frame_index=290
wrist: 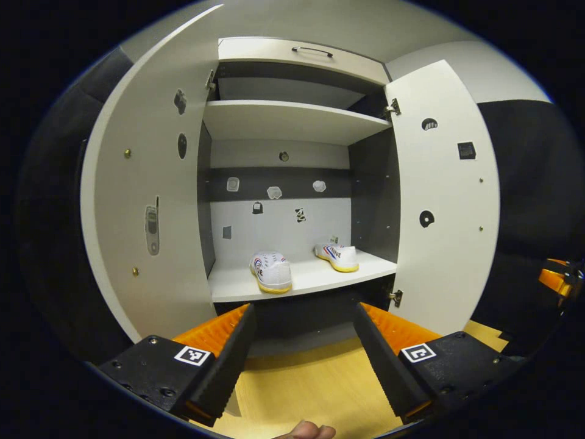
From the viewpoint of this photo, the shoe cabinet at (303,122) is 45 cm away.
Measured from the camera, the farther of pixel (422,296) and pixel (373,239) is pixel (373,239).
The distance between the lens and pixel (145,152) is 12 cm.
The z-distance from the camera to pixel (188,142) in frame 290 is 23 cm.
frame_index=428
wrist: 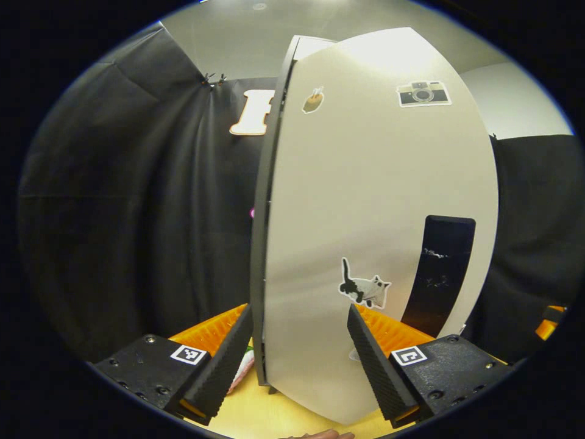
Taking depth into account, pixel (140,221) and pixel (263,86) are 85 cm apart.
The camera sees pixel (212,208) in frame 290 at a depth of 56 cm.
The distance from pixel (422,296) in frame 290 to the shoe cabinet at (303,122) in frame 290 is 57 cm.
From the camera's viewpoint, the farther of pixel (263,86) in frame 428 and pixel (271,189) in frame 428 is pixel (263,86) in frame 428.
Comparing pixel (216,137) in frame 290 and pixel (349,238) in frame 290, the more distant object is pixel (349,238) in frame 290.
